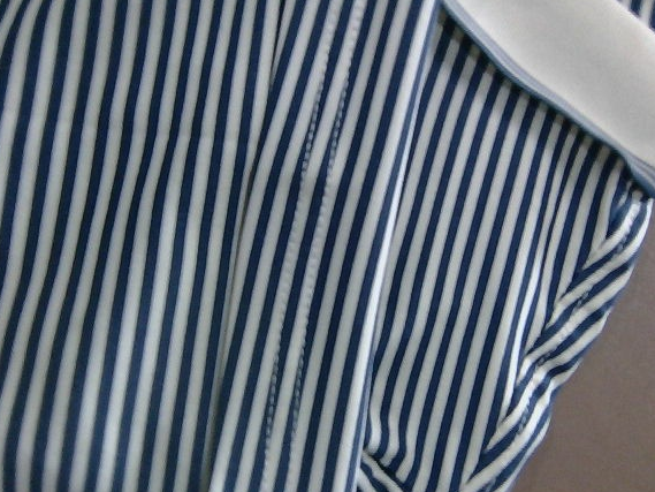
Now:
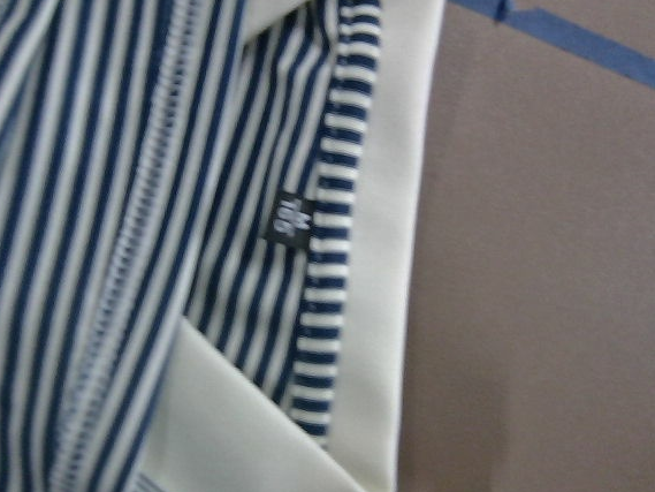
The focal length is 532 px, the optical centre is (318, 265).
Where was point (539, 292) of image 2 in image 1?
out of view
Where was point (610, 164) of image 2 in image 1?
out of view
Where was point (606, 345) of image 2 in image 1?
out of view
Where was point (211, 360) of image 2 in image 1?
[621, 12]
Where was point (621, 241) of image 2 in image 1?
out of view
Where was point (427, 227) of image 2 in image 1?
out of view
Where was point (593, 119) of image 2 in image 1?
out of view
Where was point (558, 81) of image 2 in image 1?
out of view
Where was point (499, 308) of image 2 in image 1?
out of view
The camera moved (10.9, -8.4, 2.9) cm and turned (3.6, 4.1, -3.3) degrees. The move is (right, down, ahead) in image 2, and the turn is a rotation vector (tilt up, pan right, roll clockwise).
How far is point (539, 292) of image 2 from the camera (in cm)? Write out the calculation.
Same point in image 1: out of view, so can't triangulate
Depth ≈ 16.4 cm
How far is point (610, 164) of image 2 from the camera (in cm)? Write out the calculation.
Same point in image 1: out of view, so can't triangulate
Depth ≈ 17.2 cm
